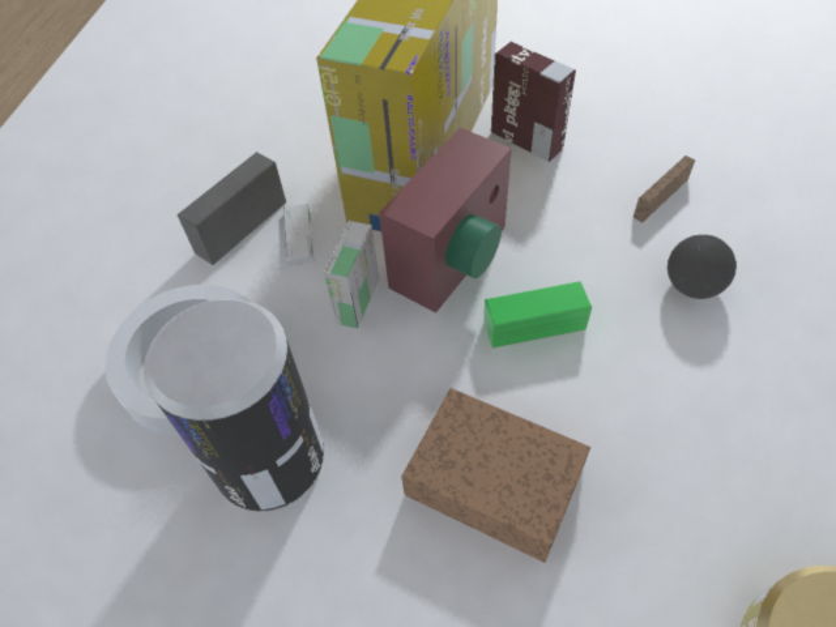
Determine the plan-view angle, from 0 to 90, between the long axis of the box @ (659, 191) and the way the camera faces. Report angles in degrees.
48°
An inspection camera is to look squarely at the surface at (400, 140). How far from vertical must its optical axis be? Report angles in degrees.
90°
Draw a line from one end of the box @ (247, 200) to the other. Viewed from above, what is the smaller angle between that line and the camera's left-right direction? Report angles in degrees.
53°
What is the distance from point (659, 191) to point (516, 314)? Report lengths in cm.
15.6 centimetres
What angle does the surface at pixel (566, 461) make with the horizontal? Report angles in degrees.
0°
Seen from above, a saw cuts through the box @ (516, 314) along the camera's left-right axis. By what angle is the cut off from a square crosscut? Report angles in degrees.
82°
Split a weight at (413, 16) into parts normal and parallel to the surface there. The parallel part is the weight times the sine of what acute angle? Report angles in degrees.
0°
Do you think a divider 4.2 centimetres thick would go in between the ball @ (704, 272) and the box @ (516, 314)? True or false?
True
